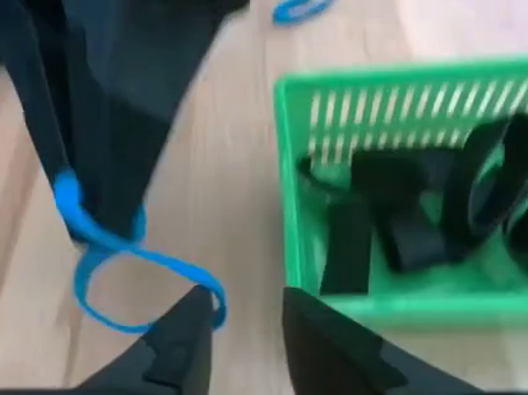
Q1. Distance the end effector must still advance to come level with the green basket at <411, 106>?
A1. 0.11 metres

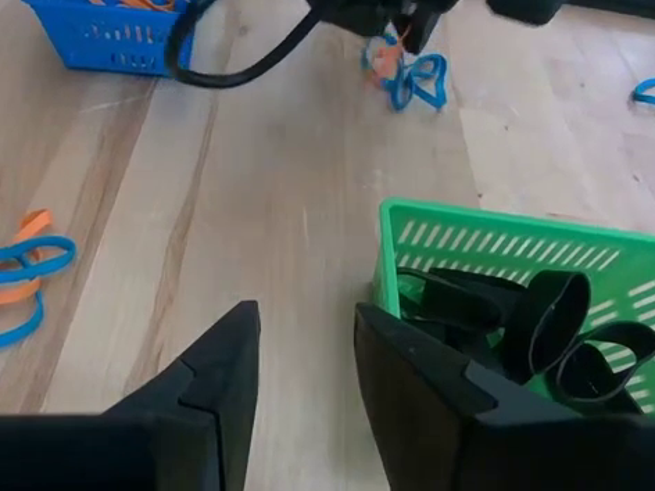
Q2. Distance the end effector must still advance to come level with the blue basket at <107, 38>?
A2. 0.23 metres

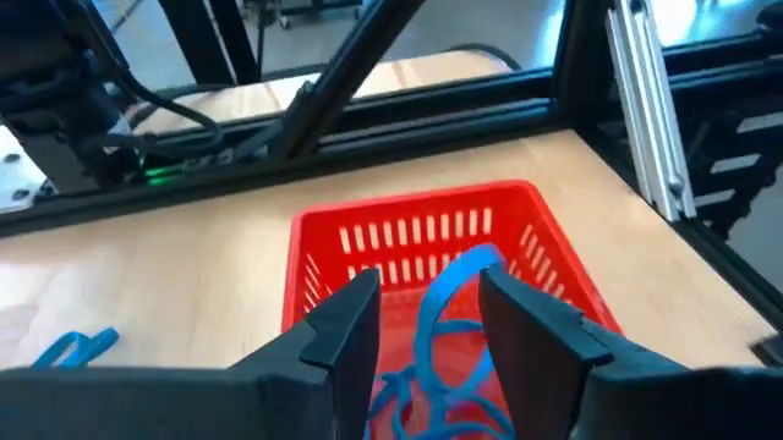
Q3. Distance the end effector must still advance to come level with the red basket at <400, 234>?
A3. 0.09 metres

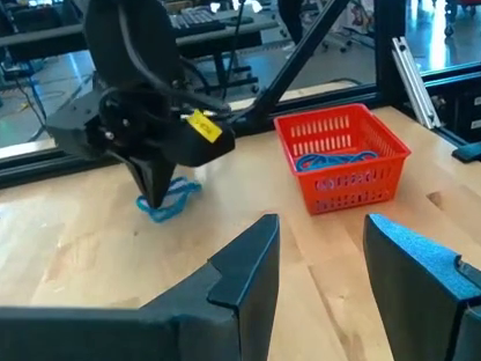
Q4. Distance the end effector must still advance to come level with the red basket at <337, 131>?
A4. 0.37 metres

